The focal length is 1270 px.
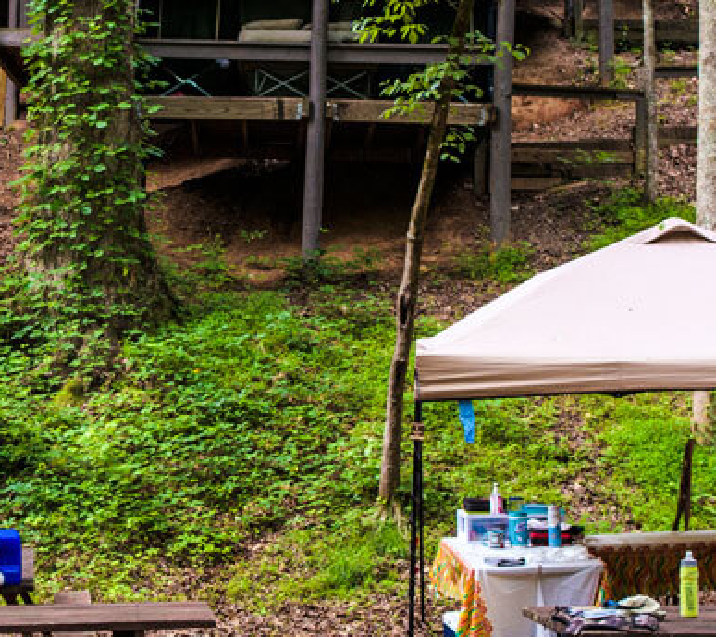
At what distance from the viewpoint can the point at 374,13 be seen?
1683 centimetres

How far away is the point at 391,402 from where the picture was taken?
9.43m

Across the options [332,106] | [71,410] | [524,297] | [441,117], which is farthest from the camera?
[332,106]

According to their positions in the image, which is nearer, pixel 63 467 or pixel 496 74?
pixel 63 467

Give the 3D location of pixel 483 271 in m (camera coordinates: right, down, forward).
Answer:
(1.48, -0.55, 14.86)

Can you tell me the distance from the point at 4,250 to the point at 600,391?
1067cm

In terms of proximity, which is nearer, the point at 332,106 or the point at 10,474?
the point at 10,474

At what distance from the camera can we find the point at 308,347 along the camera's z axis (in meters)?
12.8

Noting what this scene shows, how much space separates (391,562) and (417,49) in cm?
820

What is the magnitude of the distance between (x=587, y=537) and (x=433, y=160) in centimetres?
310

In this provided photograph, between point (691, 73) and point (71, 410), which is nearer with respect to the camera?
point (71, 410)

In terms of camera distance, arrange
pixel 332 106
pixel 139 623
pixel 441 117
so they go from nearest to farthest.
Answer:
pixel 139 623 → pixel 441 117 → pixel 332 106

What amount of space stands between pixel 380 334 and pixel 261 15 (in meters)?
6.33

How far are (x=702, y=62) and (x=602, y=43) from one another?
7766 mm

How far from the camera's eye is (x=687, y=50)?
2046 centimetres

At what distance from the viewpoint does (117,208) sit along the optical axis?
12.5 metres

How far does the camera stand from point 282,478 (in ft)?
34.0

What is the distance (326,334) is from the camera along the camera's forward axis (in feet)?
43.1

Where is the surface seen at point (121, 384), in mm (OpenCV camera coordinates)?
(-2146, 597, 11708)

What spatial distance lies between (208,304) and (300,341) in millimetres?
1533

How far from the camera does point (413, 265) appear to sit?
933cm

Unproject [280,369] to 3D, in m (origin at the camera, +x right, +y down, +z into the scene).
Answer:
(-0.74, 0.49, 12.18)

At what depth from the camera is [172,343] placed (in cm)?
1234
